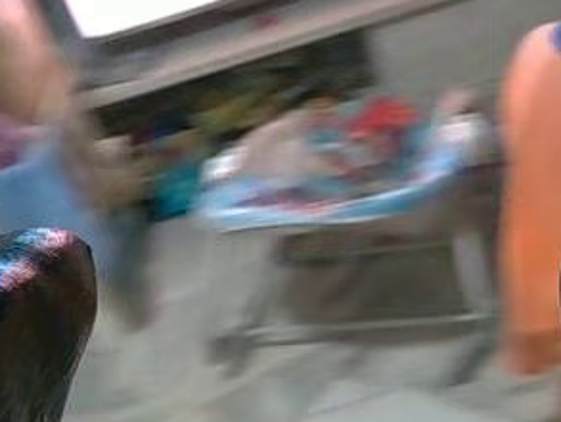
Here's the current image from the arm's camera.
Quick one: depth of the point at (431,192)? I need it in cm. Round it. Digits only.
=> 102
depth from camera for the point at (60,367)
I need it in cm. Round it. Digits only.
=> 9
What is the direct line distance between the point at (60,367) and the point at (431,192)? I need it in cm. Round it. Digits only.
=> 95
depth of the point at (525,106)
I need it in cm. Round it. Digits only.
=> 71
